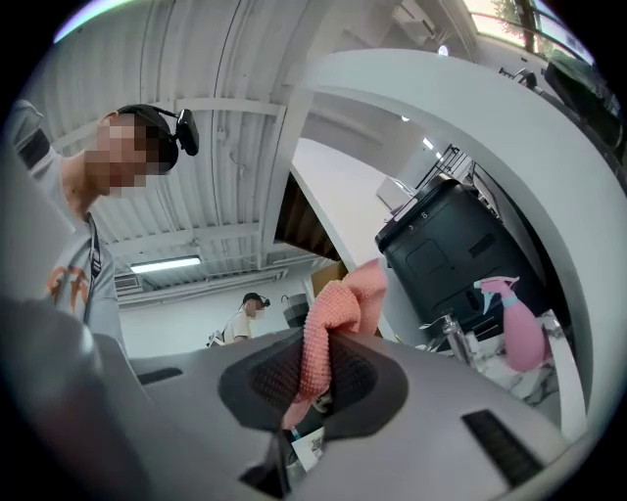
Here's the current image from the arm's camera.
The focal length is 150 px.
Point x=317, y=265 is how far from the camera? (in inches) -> 165.9 in or so.
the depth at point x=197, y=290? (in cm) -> Point x=197, y=290 sits about 260.5 cm away.
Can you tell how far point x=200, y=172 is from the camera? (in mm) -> Roughly 1313 mm from the viewpoint.
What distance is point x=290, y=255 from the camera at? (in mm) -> Somewhere near 3331 mm.
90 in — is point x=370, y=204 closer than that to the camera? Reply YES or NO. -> YES
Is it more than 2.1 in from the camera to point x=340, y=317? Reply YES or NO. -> YES
